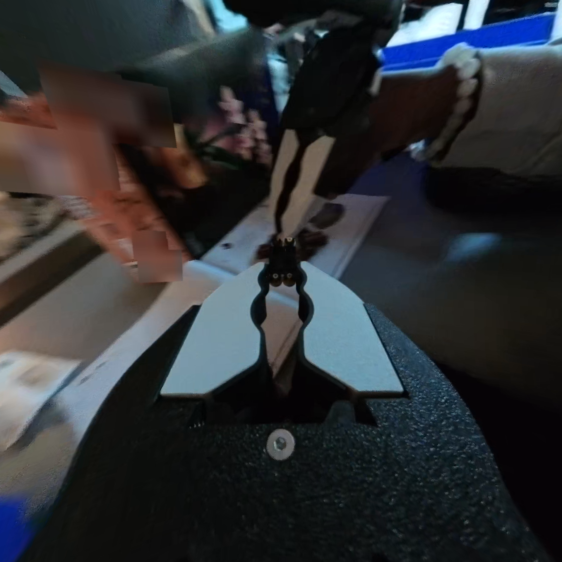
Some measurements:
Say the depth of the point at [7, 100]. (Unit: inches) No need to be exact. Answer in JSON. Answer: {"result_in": 9}
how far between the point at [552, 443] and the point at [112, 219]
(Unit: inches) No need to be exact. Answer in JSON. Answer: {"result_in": 14}
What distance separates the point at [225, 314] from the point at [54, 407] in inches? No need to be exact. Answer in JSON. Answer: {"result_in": 10}
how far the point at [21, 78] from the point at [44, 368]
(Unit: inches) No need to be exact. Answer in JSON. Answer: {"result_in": 11}
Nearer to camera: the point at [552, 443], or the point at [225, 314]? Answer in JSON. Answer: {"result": "point at [225, 314]"}
